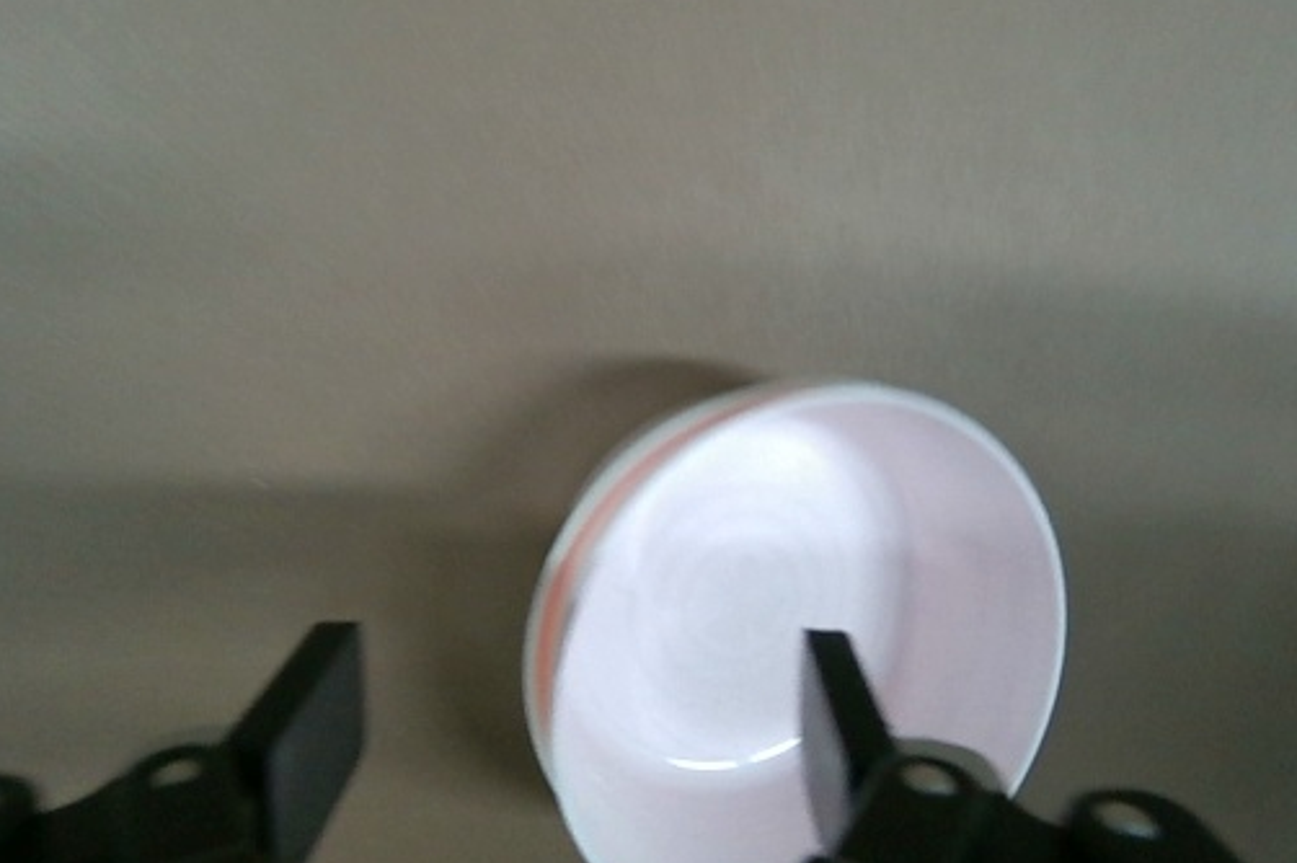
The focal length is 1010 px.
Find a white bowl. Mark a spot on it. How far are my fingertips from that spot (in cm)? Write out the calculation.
Where the fingertips would meet: pixel (580, 707), depth ≈ 16.4 cm
White bowl: pixel (781, 510), depth ≈ 22.6 cm
Forward = object depth - fingertip depth = 22.6 - 16.4 = 6.2 cm
Right of the fingertips ≈ 4.1 cm
Down from the fingertips ≈ -2.1 cm
Total distance = √(forward² + right² + down²) = √(6.2² + 4.1² + (-2.1)²) = 7.7 cm
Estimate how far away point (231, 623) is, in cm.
22.2
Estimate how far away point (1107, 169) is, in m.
0.250
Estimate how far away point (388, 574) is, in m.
0.227
